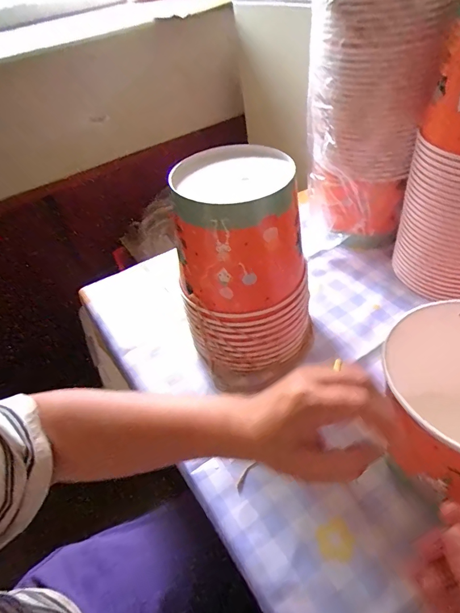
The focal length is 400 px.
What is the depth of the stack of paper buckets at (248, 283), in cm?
47.7
